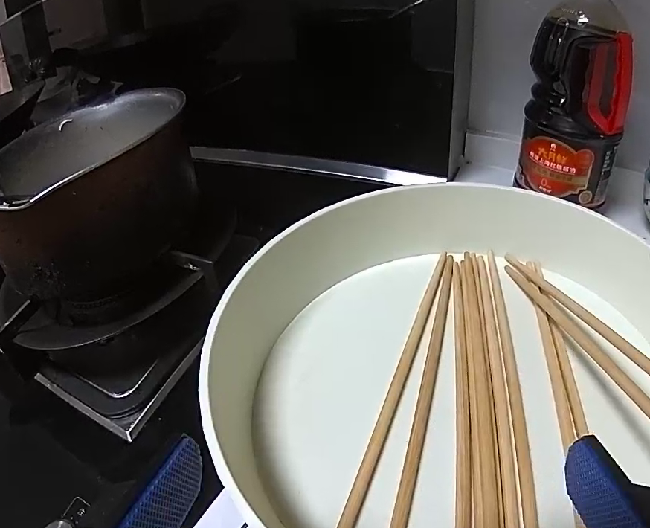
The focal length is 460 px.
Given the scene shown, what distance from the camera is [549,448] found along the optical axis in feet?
0.673

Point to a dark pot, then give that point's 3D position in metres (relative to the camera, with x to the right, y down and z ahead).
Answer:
(87, 200), at (-0.146, -0.041, 0.251)

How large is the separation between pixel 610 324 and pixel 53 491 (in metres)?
0.402

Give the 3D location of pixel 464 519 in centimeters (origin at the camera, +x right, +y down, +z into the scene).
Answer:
(6.2, 11.7, 17.9)

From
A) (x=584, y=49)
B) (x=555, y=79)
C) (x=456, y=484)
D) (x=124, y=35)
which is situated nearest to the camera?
(x=456, y=484)

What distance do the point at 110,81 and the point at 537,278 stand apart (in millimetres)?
658

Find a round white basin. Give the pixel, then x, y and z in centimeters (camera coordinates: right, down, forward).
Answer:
(236,304), at (-4.9, 2.1, 24.5)

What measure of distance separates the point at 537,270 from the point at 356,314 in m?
0.140

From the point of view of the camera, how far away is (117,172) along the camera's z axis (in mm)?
258

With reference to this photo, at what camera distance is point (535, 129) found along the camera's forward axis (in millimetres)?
376

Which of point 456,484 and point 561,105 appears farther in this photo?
point 561,105

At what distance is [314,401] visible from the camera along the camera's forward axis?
9.85 inches

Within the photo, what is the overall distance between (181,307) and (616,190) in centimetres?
45.2

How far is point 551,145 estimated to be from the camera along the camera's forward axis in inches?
14.43

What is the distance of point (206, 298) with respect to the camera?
0.324 meters

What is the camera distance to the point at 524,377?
0.802ft

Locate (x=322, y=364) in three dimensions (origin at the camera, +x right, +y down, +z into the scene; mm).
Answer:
(-2, 60, 270)

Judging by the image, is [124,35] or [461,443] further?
[124,35]

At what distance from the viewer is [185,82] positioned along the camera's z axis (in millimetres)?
559
